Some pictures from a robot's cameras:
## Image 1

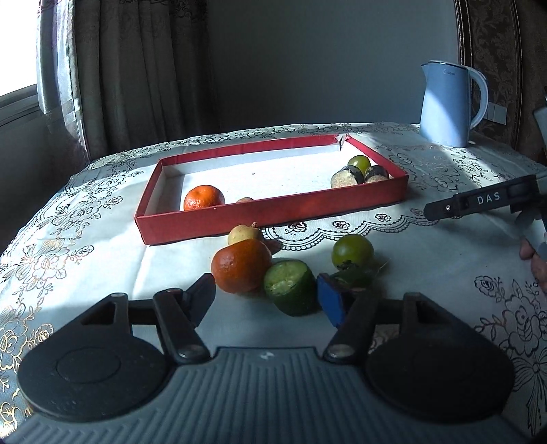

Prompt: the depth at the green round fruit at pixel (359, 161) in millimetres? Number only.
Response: 324

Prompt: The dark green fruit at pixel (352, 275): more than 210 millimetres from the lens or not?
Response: no

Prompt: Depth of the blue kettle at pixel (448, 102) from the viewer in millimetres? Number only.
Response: 489

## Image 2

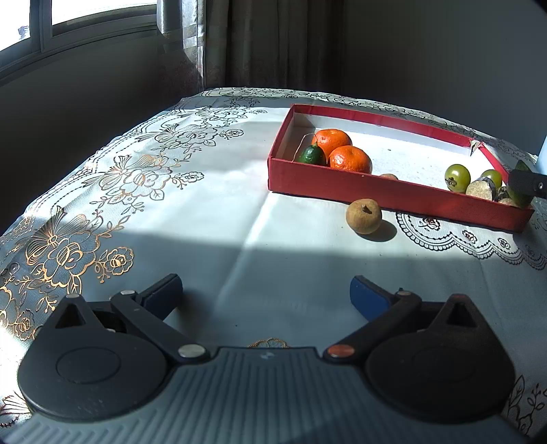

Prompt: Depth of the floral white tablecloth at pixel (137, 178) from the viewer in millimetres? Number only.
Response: 255

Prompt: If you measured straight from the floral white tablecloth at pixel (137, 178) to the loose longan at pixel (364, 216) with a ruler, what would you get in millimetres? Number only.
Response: 232

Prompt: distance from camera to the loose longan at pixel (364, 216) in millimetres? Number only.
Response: 178

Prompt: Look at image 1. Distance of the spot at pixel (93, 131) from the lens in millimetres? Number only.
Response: 574

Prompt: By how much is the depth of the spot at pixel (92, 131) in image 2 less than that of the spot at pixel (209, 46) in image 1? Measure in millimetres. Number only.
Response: 533

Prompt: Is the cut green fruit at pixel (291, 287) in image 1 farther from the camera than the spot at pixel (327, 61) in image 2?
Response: no

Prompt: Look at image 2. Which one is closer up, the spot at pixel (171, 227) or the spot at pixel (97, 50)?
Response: spot at pixel (171, 227)

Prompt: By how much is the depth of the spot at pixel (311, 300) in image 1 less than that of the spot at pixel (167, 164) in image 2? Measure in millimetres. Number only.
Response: 117

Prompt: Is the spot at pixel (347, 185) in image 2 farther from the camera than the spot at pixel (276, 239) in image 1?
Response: no

